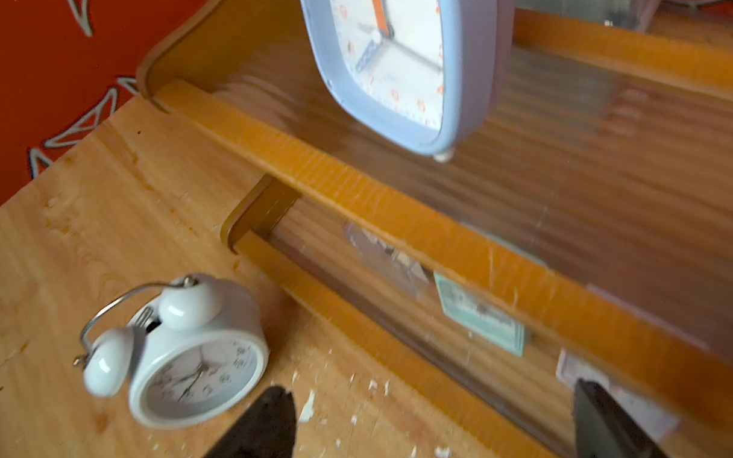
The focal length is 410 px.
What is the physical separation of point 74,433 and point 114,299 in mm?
104

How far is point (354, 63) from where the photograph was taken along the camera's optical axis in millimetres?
191

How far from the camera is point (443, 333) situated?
306mm

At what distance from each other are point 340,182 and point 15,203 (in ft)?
1.800

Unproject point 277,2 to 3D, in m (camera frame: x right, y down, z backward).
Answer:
(-0.064, -0.157, -0.296)

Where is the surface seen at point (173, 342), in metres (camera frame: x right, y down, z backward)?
(-0.113, 0.062, -0.279)

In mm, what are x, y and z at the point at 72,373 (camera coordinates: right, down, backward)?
(-247, 112, -412)

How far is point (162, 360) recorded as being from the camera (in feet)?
0.913

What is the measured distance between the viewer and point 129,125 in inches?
22.49

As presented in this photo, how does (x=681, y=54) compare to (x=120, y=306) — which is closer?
(x=681, y=54)

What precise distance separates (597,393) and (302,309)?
0.963 feet

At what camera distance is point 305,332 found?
35.0cm

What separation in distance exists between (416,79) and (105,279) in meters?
0.408

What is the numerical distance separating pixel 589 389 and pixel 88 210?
559 millimetres

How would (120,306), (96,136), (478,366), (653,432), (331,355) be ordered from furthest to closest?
(96,136) → (120,306) → (331,355) → (478,366) → (653,432)

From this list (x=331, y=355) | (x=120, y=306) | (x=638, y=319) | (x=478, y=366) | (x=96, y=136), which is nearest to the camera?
(x=638, y=319)

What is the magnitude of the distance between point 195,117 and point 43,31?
0.454m

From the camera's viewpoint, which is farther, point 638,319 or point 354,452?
point 354,452

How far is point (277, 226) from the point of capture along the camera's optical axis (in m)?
0.404

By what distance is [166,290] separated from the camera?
28.1 cm

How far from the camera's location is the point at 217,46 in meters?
0.288

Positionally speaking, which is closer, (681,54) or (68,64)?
(681,54)

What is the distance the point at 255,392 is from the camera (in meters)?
0.343
